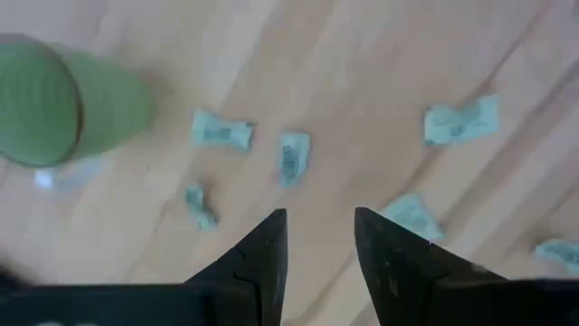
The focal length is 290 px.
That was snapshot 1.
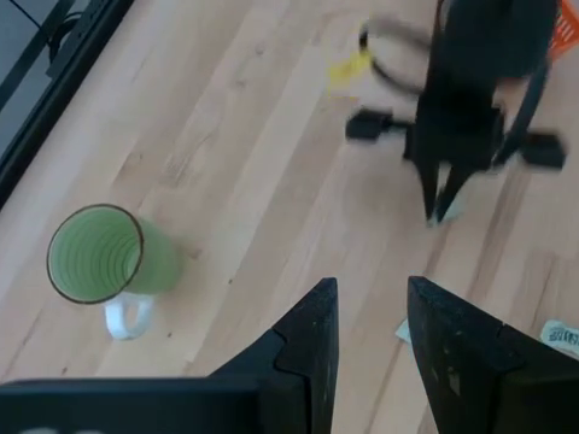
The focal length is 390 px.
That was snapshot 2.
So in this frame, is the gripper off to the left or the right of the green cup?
Right.
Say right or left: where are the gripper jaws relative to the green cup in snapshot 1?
Right.
